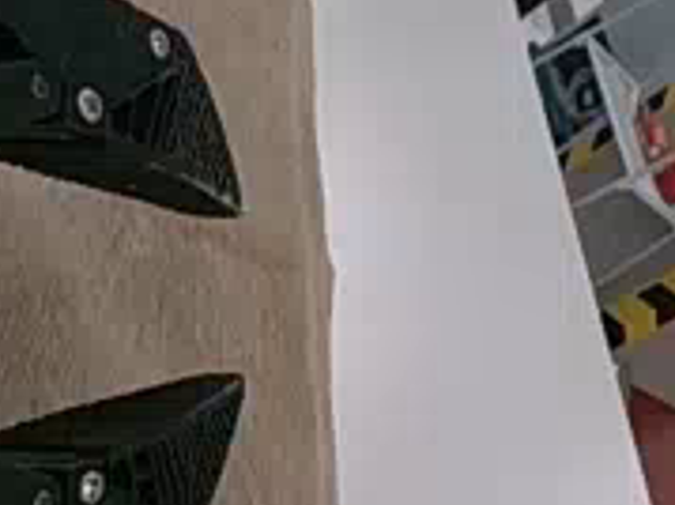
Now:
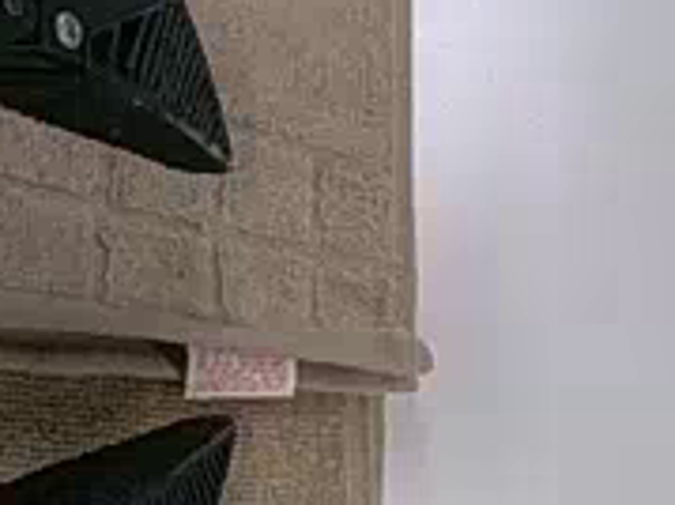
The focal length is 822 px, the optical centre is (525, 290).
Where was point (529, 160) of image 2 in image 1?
[420, 222]
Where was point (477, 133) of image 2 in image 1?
[385, 198]
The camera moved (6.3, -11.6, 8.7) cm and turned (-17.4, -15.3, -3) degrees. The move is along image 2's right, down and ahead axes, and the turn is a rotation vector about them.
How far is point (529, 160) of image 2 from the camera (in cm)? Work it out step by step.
In image 1: (420, 222)
Lens distortion: small
With the camera's turn undone = (420, 222) rotated by (17.4, 15.3, 3) degrees = (654, -46)
Parallax in y = -46 - 160 = -206 px
Pixels from centre = -46 - 290 = -336 px
Depth = (focal length · move down - pixels from centre · move ahead) / parallax = (822 · (-11.6) - (-336) · 8.7) / (-206) = (-9535.2 - (-2923.2)) / (-206) = -6612 / (-206) = 32.1 cm
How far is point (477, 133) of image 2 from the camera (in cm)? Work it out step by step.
In image 1: (385, 198)
Lens distortion: small
With the camera's turn undone = (385, 198) rotated by (17.4, 15.3, 3) degrees = (618, -74)
Parallax in y = -74 - 133 = -207 px
Pixels from centre = -74 - 290 = -364 px
Depth = (focal length · move down - pixels from centre · move ahead) / parallax = (822 · (-11.6) - (-364) · 8.7) / (-207) = (-9535.2 - (-3166.8)) / (-207) = -6368.4 / (-207) = 30.8 cm
